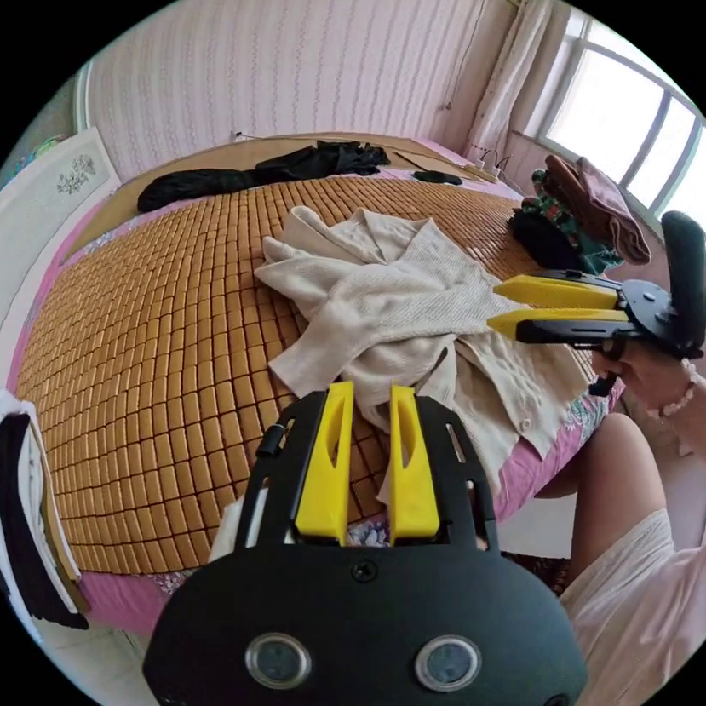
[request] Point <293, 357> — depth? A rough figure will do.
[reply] Maybe 36 cm.
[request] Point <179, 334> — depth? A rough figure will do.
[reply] Maybe 40 cm.
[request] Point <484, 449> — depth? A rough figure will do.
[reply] Maybe 31 cm.
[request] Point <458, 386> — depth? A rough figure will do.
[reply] Maybe 36 cm.
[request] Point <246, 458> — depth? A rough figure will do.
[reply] Maybe 29 cm.
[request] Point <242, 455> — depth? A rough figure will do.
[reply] Maybe 30 cm.
